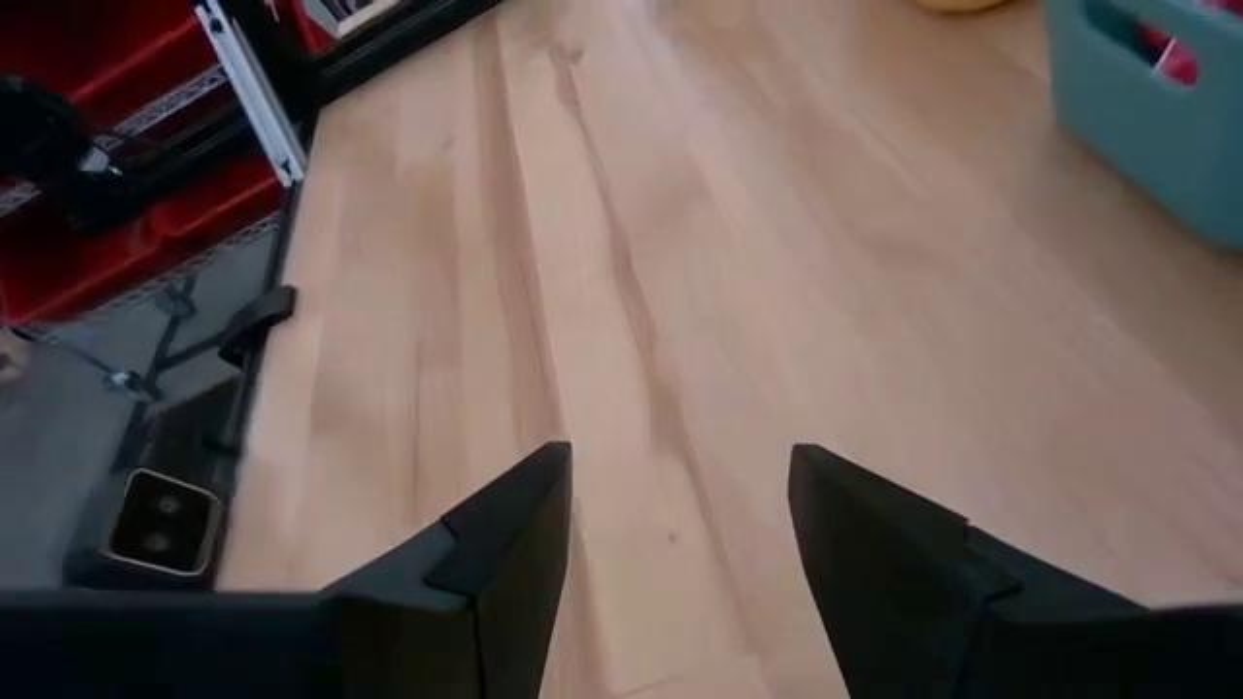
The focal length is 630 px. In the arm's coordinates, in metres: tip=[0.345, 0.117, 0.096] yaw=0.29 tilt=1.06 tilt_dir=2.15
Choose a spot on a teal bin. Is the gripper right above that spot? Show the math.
Teal bin: at (1158, 125)
Going straight down, the gripper lands at: (820, 606)
Gap right in the image ≈ 0.126 m
Gap up in the image ≈ 0.113 m
Image right, in the arm's axes = (cos(yaw), sin(yaw)) = (cos(0.29), sin(0.29)) = (0.958, 0.286)
Image up, in the arm's axes = (-sin(yaw), cos(yaw)) = (-0.286, 0.958)
Move = gap right × image right + gap up × image up = 0.126 × (0.958, 0.286) + 0.113 × (-0.286, 0.958) = (0.088, 0.144) m
Goal = tip + move = (0.345, 0.117) + (0.088, 0.144) = (0.433, 0.261) m
Length of the move = √(0.088² + 0.144²) = 0.169 m
Lined up (within 0.02 m)? 0.169 ≥ 0.02, so no
